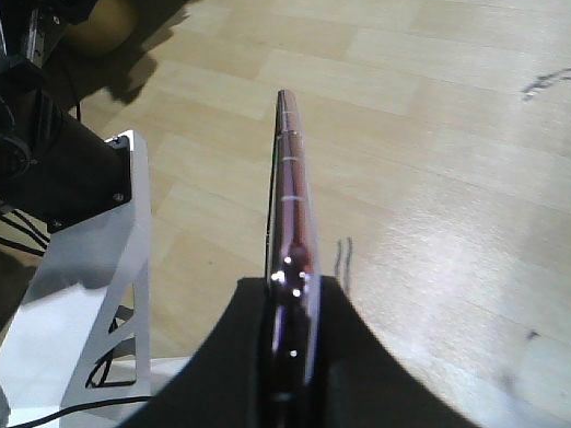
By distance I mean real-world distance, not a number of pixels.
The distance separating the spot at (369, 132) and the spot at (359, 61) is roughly 0.24 m.
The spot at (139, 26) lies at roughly 1.94 m from the camera.
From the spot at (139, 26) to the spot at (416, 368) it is 1.51 m.
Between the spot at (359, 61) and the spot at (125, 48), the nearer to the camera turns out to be the spot at (359, 61).
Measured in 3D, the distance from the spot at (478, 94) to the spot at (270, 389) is 1.35 m.
